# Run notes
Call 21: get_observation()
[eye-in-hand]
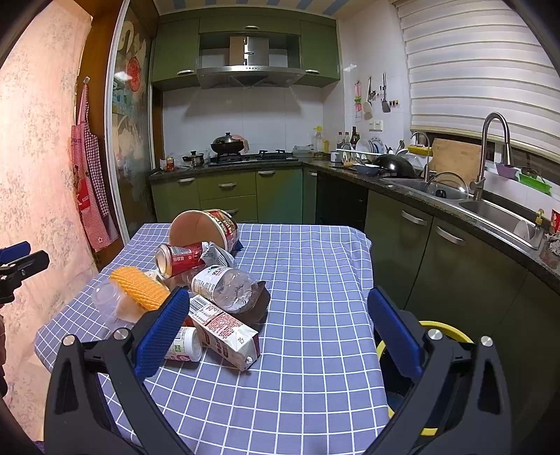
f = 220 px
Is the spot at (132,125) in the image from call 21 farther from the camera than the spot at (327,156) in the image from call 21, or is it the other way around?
The spot at (327,156) in the image from call 21.
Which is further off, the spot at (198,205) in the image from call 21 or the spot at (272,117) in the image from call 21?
The spot at (272,117) in the image from call 21.
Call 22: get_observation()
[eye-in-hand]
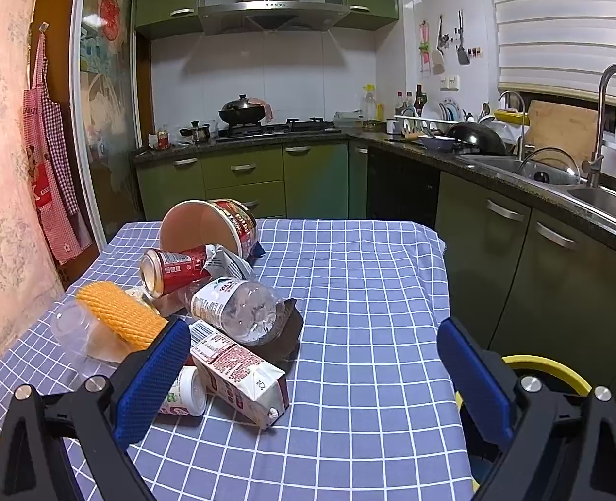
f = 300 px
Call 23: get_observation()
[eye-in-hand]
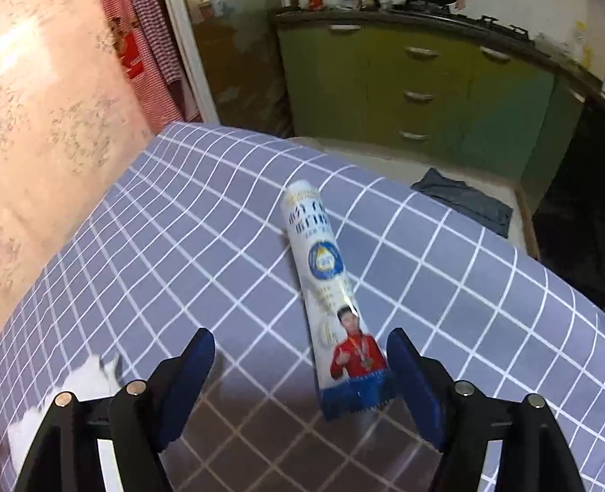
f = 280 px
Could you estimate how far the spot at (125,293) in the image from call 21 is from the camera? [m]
0.27 meters.
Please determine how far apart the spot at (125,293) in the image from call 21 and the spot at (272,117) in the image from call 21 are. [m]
2.10 meters.
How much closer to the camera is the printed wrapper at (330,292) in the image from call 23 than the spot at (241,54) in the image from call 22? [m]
1.59 meters.
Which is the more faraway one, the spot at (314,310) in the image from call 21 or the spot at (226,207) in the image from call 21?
The spot at (226,207) in the image from call 21.
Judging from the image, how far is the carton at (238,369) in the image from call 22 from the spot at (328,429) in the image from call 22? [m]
0.09 meters.
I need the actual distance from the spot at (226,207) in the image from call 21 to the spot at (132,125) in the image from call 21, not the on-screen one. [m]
0.99 meters.
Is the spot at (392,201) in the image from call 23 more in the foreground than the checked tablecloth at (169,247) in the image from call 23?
Yes.
